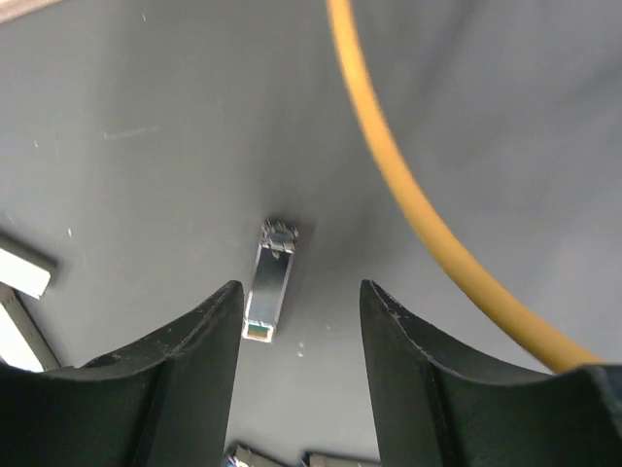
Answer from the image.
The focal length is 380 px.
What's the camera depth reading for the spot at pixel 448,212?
approx. 15.3 cm
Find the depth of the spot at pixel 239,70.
approx. 13.4 cm
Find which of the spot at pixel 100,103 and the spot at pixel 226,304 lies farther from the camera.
the spot at pixel 100,103
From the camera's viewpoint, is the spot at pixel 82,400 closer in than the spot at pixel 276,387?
yes
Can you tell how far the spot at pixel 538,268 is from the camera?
approx. 16.2 cm
